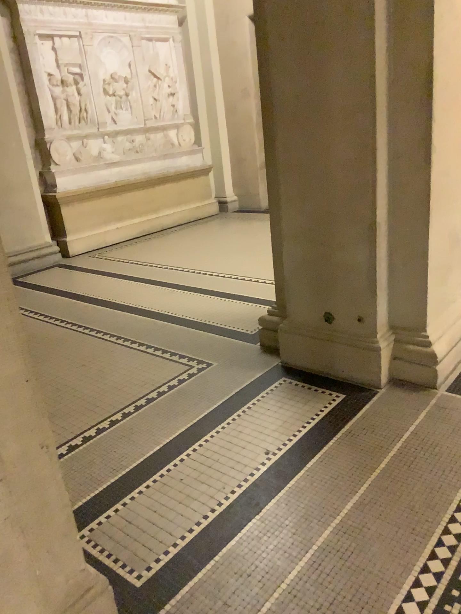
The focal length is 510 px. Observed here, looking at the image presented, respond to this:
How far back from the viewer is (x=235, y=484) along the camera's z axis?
2.01 metres

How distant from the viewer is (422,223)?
239 centimetres

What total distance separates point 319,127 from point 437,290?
0.96 metres

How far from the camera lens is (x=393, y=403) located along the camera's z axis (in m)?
2.45

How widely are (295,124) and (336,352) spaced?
118cm

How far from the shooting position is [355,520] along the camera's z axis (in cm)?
178

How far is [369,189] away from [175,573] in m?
1.76

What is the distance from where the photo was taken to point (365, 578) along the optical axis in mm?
1551

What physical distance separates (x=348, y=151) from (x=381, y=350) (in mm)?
989

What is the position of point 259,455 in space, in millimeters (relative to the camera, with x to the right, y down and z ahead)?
(128, 666, 2176)

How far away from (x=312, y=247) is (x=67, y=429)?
155 cm

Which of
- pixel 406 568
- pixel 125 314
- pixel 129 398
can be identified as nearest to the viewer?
pixel 406 568

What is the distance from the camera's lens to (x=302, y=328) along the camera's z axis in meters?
2.81

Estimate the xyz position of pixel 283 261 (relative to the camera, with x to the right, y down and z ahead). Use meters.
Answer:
(0.30, -0.21, 2.81)

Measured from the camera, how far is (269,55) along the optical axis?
245cm

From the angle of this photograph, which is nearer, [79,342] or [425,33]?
[425,33]

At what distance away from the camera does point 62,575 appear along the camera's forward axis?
1301 millimetres

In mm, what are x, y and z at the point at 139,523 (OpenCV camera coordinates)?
(-332, 820, 1871)

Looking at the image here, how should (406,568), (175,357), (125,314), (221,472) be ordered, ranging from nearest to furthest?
(406,568) < (221,472) < (175,357) < (125,314)

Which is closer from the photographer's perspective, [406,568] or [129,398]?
[406,568]

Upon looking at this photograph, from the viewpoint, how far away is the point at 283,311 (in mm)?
2902

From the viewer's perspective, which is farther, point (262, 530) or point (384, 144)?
point (384, 144)

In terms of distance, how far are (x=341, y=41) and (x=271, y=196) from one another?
93 cm
